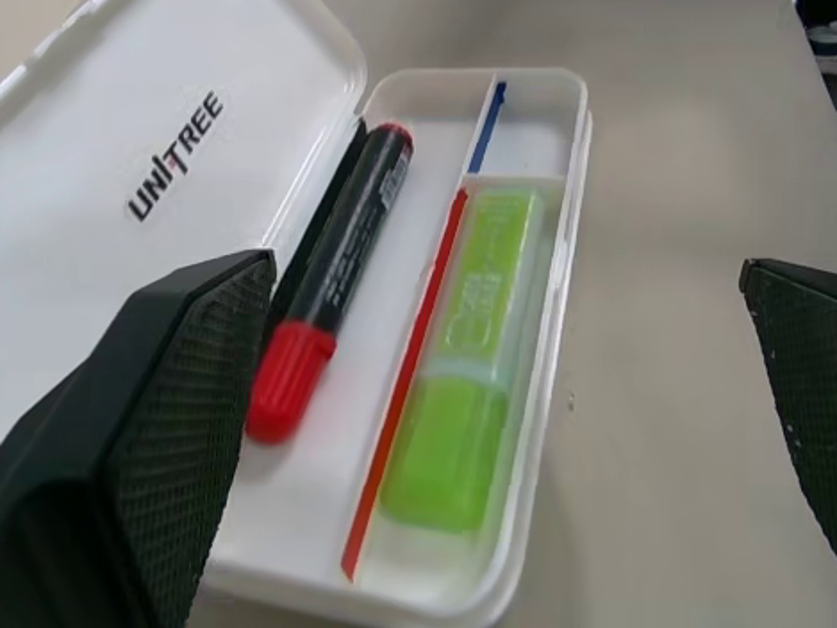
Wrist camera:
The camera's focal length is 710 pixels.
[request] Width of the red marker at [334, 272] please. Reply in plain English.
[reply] Around 1.6 cm, I'd say.
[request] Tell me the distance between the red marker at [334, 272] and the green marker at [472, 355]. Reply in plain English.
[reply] About 5.7 cm apart.
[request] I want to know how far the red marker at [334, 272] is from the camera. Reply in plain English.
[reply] The depth is 22.6 cm.
